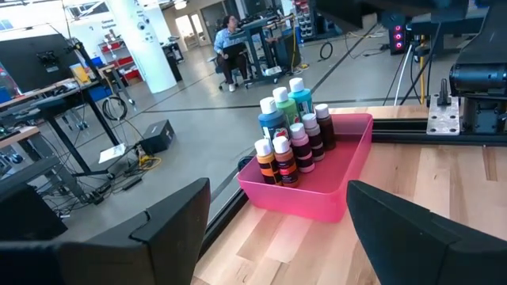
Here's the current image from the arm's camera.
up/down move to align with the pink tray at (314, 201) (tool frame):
down 15.1 cm
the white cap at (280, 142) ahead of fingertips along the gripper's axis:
33.4 cm
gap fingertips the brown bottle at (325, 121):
44.6 cm
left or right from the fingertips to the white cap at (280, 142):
right
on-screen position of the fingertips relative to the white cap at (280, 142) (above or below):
below
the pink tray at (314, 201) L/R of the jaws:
right
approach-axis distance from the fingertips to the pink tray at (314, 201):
22.9 cm
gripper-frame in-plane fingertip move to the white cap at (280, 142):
right 3.3 cm; down 9.6 cm
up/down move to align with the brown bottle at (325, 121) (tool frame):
down 8.0 cm
